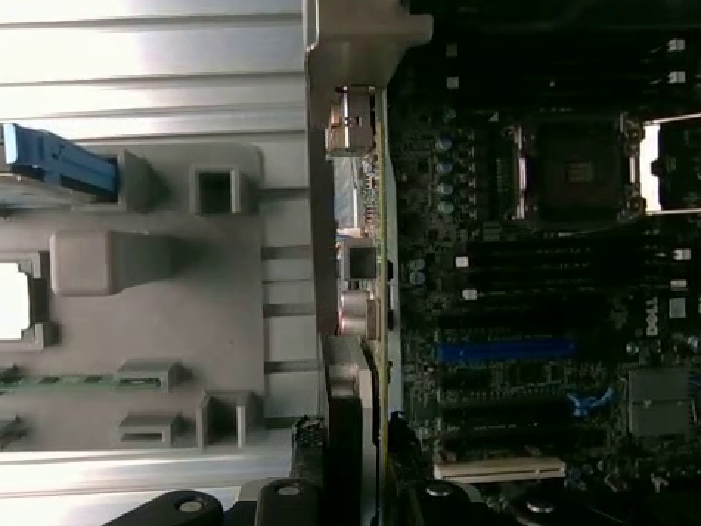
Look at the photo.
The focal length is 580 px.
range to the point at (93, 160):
32 centimetres
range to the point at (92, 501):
40 centimetres
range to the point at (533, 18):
37 centimetres
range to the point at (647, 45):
39 centimetres
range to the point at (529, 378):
40 centimetres
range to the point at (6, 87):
39 centimetres
